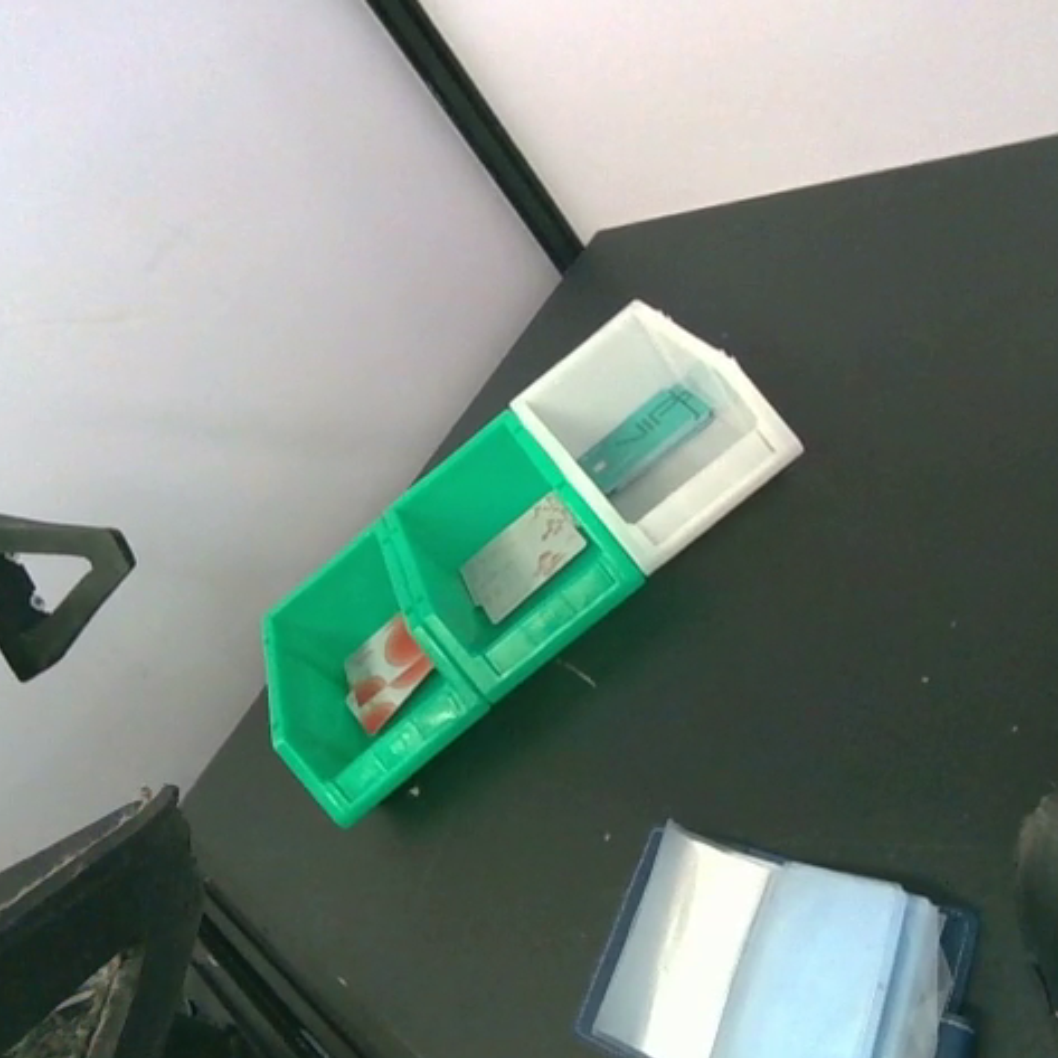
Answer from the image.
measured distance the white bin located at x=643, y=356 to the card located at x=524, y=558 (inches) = 7
